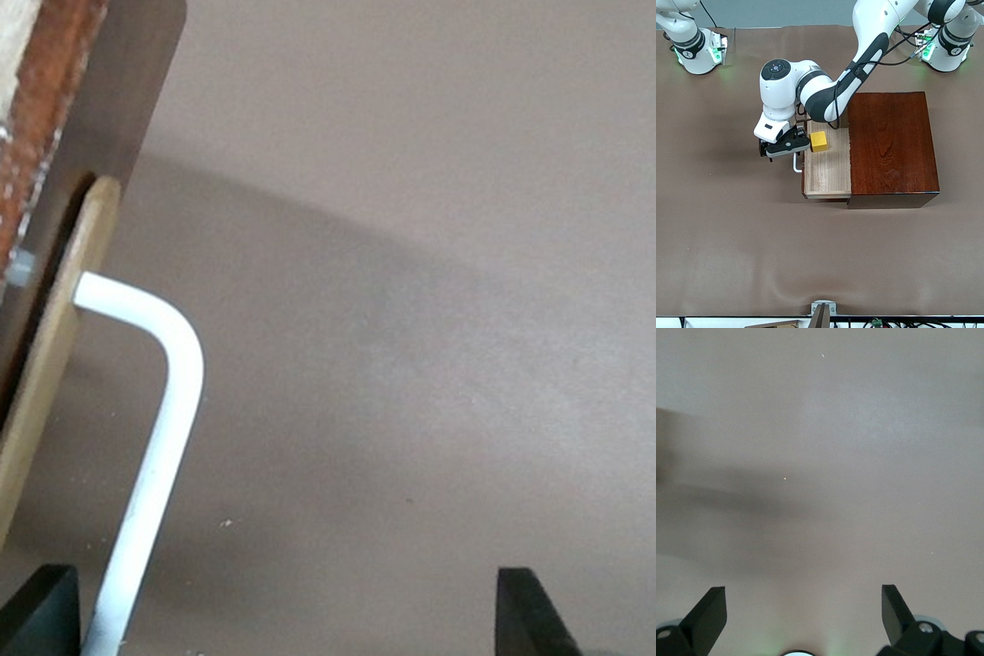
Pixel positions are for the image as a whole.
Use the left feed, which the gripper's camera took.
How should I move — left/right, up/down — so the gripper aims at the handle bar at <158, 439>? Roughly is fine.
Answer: 3 centimeters to the left and 4 centimeters up, roughly.
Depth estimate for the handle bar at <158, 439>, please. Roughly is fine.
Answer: Around 15 centimeters.
